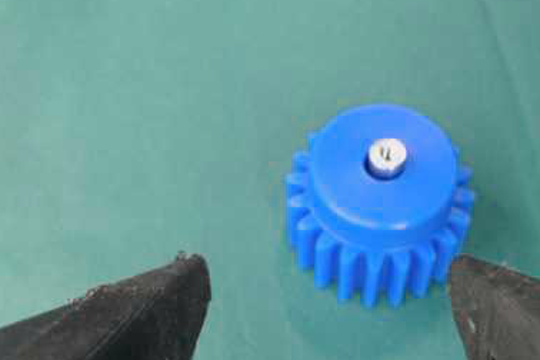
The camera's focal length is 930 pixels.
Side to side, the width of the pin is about 1.2 centimeters.
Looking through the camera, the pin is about 30.1 centimeters away.
